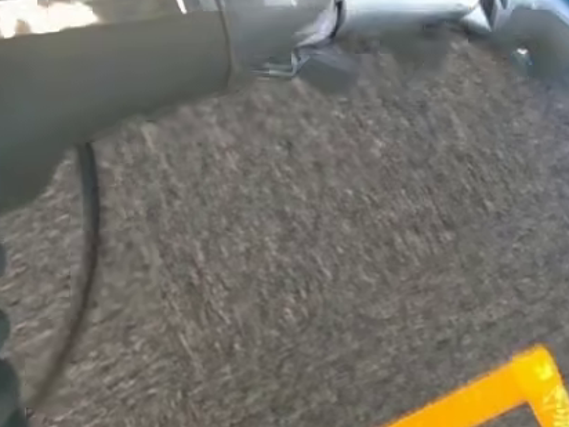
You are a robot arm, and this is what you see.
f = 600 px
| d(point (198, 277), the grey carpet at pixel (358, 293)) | 2.4 inches |
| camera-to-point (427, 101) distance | 9.0 inches |
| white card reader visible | No |
